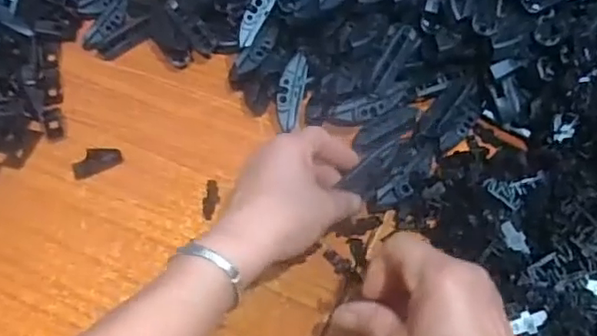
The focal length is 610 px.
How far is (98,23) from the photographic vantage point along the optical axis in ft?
2.055

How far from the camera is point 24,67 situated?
1.960 ft

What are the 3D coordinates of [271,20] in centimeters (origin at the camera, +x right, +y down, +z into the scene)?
(-2.5, -13.9, 57.3)

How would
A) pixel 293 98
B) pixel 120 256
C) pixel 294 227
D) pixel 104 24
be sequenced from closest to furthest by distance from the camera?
pixel 294 227 → pixel 120 256 → pixel 293 98 → pixel 104 24

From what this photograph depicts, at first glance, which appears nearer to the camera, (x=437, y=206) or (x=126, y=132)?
(x=437, y=206)

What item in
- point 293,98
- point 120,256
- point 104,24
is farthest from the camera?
point 104,24

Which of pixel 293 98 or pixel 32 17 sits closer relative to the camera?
pixel 293 98

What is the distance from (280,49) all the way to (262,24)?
0.030m

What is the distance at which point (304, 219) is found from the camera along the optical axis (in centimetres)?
39.3

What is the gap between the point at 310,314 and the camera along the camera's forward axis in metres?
0.444

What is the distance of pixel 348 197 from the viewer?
44.4 cm

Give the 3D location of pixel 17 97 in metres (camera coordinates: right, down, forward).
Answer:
(-0.263, -0.066, 0.572)

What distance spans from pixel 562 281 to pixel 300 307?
179 mm

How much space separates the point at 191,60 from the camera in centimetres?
61.3

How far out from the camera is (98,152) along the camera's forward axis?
529mm

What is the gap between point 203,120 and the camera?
1.859 feet

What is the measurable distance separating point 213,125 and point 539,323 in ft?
1.037

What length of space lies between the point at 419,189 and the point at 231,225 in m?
0.186

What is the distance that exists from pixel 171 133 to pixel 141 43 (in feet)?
0.428

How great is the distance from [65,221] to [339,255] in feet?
0.726

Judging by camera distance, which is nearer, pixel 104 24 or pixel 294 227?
pixel 294 227

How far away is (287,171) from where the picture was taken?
400 mm

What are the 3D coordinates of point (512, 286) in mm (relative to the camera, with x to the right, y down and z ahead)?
(144, 79, 413)
